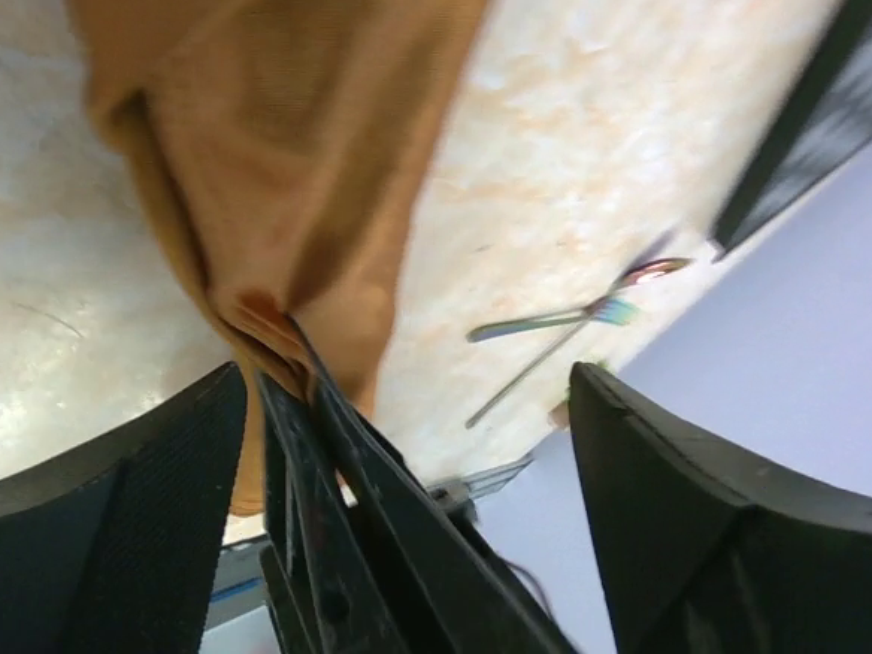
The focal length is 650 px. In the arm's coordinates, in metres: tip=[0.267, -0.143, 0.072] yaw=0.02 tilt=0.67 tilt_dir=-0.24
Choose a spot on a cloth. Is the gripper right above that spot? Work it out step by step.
Cloth: at (279, 45)
Spot straight below the gripper: (289, 235)
Gap right in the image: about 0.012 m
Gap up in the image: about 0.050 m
Image right, in the arm's axes = (cos(yaw), sin(yaw)) = (cos(0.02), sin(0.02)) = (1.000, 0.020)
Image up, in the arm's axes = (-sin(yaw), cos(yaw)) = (-0.020, 1.000)
Move = gap right * image right + gap up * image up = 0.012 * (1.000, 0.020) + 0.050 * (-0.020, 1.000) = (0.011, 0.050) m
Target = tip + move = (0.267, -0.143) + (0.011, 0.050) = (0.278, -0.093) m
Length of the move = sqrt(0.011^2 + 0.050^2) = 0.051 m
Lined up (within 0.02 m)? 0.051 >= 0.02, so no
